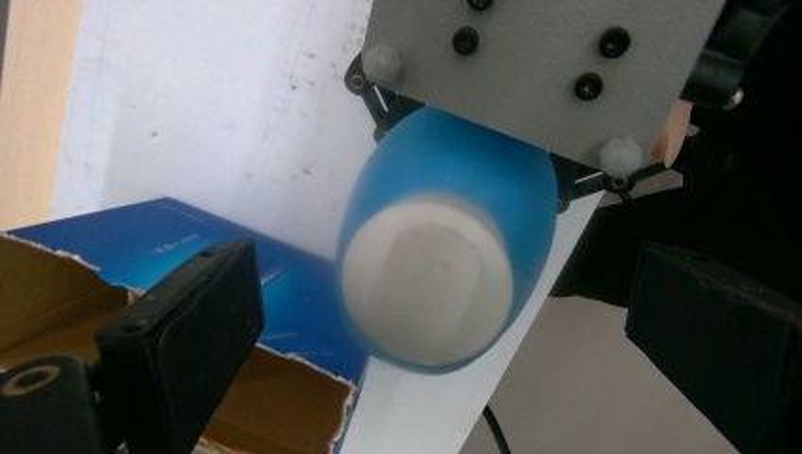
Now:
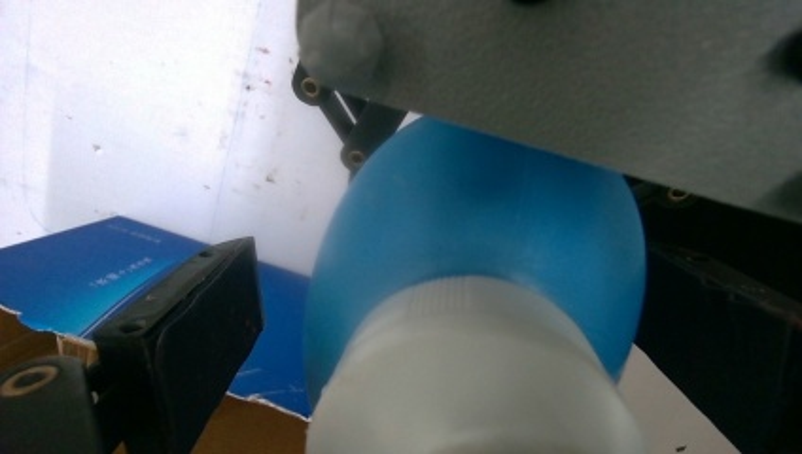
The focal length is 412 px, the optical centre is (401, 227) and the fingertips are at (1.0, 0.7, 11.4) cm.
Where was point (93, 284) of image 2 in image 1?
[153, 252]
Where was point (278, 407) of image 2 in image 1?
[313, 365]
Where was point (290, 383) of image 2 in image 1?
[321, 347]
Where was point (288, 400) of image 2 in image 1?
[321, 360]
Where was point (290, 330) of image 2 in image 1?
[320, 305]
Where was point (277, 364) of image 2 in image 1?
[308, 329]
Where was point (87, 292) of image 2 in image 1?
[149, 257]
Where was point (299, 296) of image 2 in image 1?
[328, 280]
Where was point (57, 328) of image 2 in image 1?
[129, 283]
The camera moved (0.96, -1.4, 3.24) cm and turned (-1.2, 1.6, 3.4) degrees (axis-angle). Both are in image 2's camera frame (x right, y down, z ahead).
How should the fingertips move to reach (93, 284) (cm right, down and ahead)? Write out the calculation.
Match in image 1: (153, 252)
Lens distortion: small
Without the rotation = (153, 252) rotated by (1.2, -1.6, -3.4) degrees = (139, 259)
Shift in x = 139 - 93 = 46 px
Pixels from centre = 139 - 401 = -262 px
Depth = (focal length * move right - pixels from centre * move ahead) / shift = (412 * 0.96 - (-262) * 3.24) / 46 = (395.52 - (-848.88)) / 46 = 1244.4 / 46 = 27.1 cm
Right of the camera: about -20.5 cm
Down from the camera: about 3.8 cm
From the fingertips = (right, down, depth) - fingertips = (-20.5, 3.8, 27.1) - (1.0, 0.7, 11.4) = (-21.5, 3.1, 15.7) cm
Between the fingers? no
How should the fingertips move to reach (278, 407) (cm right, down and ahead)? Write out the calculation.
Match in image 1: (313, 365)
Lens distortion: small
Without the rotation = (313, 365) rotated by (1.2, -1.6, -3.4) degrees = (310, 362)
Shift in y = 362 - 407 = -45 px
Pixels from centre = 362 - 227 = 135 px
Depth = (focal length * move down - pixels from centre * move ahead) / shift = (412 * (-1.4) - 135 * 3.24) / (-45) = (-576.8 - 437.4) / (-45) = -1014.2 / (-45) = 22.5 cm
Right of the camera = (x - centre x) * depth / focal length = (278 - 401) * 22.5 / 412 = -6.7 cm
Down from the camera = (y - centre y) * depth / focal length = (407 - 227) * 22.5 / 412 = 9.8 cm
From the fingertips = (right, down, depth) - fingertips = (-6.7, 9.8, 22.5) - (1.0, 0.7, 11.4) = (-7.7, 9.1, 11.1) cm
Between the fingers? no
